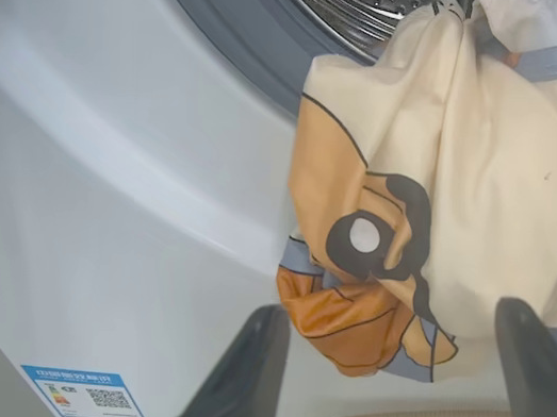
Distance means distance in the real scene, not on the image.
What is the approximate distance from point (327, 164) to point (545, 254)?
9.9 cm

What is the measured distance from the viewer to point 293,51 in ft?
0.739

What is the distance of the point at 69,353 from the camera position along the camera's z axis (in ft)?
1.174

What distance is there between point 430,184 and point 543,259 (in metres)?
0.057

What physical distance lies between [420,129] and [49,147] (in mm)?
157

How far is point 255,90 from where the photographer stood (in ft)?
0.775

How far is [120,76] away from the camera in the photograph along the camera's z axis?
24.1cm

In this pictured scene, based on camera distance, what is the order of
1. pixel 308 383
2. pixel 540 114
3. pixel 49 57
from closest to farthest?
pixel 540 114
pixel 49 57
pixel 308 383

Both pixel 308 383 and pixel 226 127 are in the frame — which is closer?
pixel 226 127

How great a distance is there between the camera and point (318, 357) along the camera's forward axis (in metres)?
0.333

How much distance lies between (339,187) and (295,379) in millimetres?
174

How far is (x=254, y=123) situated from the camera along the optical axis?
0.247m

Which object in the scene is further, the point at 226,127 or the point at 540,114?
the point at 226,127

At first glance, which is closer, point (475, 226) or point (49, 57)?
point (475, 226)

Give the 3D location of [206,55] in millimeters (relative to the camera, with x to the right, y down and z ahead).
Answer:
(-29, -63, 230)

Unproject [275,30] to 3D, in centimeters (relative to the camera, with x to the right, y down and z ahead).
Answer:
(-0.1, -7.2, 22.0)

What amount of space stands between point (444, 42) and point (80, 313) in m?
0.248

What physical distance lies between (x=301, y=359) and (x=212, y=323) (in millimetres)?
61

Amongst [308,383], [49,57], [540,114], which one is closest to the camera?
[540,114]

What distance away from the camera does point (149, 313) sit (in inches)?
12.57

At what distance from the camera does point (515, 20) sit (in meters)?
0.223

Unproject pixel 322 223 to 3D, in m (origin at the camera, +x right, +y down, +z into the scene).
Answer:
(0.019, 0.007, 0.232)

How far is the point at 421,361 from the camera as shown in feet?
0.776
